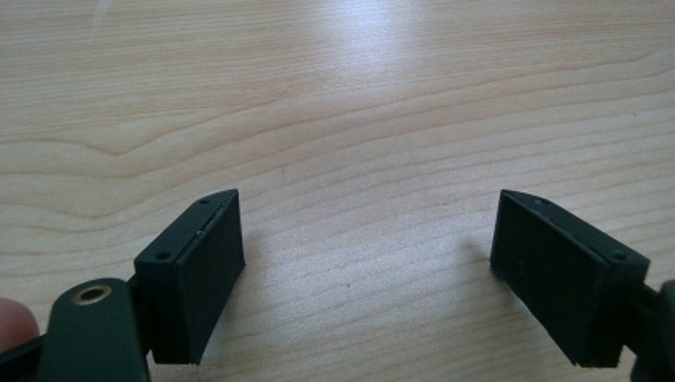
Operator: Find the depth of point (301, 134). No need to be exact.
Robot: Point (301, 134) has a depth from the camera of 5in.
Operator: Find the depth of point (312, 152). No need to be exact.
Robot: Point (312, 152) has a depth from the camera of 5in.
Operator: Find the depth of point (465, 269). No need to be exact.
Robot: Point (465, 269) has a depth from the camera of 4in.
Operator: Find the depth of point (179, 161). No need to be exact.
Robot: Point (179, 161) has a depth from the camera of 5in.
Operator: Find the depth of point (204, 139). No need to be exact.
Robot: Point (204, 139) has a depth from the camera of 5in.
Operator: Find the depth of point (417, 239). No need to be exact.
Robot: Point (417, 239) has a depth from the camera of 4in.
